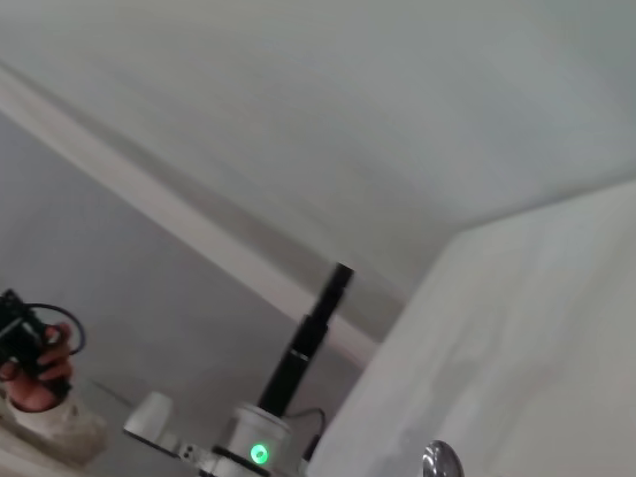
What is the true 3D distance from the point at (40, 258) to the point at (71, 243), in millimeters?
about 75 mm
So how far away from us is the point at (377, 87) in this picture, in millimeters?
about 785 mm
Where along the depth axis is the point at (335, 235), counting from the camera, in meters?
about 1.271 m
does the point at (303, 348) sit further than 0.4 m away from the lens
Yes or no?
yes
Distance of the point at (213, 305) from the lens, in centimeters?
about 165.5 cm
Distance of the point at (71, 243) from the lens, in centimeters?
about 162.0 cm
